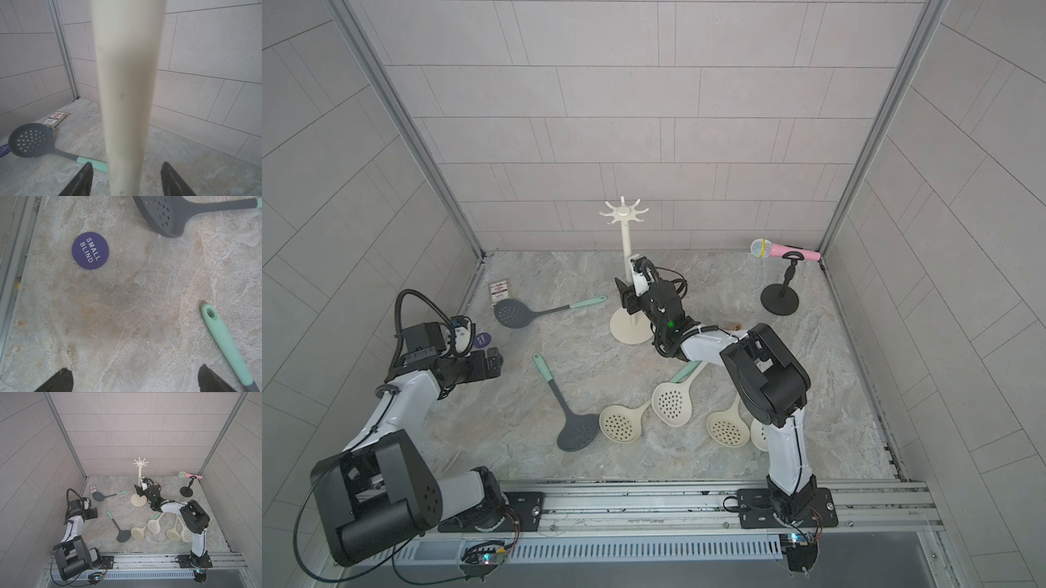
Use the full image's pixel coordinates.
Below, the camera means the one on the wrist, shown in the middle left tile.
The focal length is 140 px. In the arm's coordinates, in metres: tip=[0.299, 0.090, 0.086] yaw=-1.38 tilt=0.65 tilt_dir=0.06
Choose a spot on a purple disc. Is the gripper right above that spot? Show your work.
Purple disc: at (90, 250)
Going straight down, the gripper lands at: (130, 350)
Offset right in the picture ≈ -0.053 m
Offset up in the picture ≈ 0.119 m
Picture right, in the arm's axes = (cos(yaw), sin(yaw)) = (cos(-1.38), sin(-1.38)) = (0.190, -0.982)
Picture up, in the arm's axes = (-sin(yaw), cos(yaw)) = (0.982, 0.190)
Move = offset right · picture right + offset up · picture up = -0.053 · (0.190, -0.982) + 0.119 · (0.982, 0.190) = (0.107, 0.075) m
Target = tip + move = (0.299, 0.090) + (0.107, 0.075) = (0.406, 0.165) m
Length of the move = √(0.107² + 0.075²) = 0.131 m
Lined up (within 0.02 m)? 0.131 ≥ 0.02, so no
